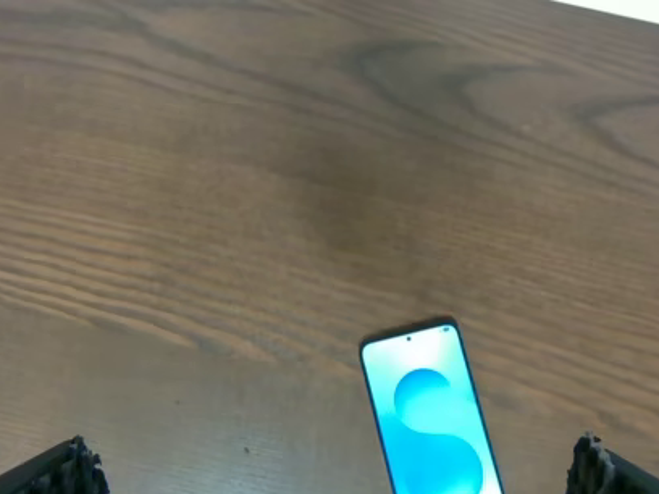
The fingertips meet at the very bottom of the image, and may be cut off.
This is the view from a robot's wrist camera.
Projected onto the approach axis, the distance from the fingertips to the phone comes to 8 in.
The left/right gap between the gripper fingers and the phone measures 3 in right.
